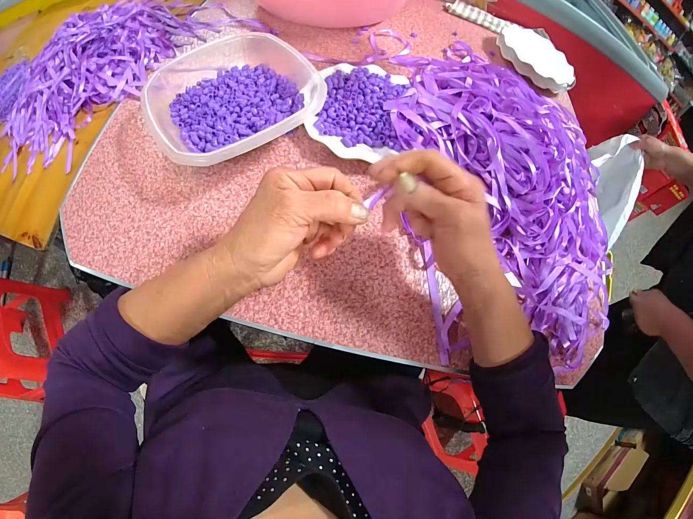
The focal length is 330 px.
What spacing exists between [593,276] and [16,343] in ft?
5.64

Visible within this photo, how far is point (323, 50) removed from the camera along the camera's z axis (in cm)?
46.2

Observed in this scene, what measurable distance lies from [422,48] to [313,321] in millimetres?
515

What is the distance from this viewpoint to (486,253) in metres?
0.27

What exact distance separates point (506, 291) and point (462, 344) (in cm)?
10.4

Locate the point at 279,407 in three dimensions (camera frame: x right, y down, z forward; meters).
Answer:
(-0.054, 0.127, 0.254)

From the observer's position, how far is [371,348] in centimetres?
34.1

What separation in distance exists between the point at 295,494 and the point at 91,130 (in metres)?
0.54

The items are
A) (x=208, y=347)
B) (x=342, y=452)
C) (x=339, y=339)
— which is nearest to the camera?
(x=342, y=452)

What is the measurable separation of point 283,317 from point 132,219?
0.22 m

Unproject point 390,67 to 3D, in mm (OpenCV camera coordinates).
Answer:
(81, -316, 469)

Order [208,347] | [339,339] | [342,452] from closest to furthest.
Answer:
[342,452]
[339,339]
[208,347]

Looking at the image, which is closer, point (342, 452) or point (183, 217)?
point (342, 452)

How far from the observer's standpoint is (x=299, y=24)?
18.79 inches

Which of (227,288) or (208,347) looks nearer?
(227,288)

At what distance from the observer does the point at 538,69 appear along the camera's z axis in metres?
0.47

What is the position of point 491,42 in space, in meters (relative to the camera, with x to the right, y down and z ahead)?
(0.337, -0.472, 0.550)

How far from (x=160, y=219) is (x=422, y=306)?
12.76 inches

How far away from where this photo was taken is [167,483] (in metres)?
0.15

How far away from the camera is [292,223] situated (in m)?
0.23

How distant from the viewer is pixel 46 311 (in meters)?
0.72

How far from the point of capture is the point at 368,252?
1.223 ft
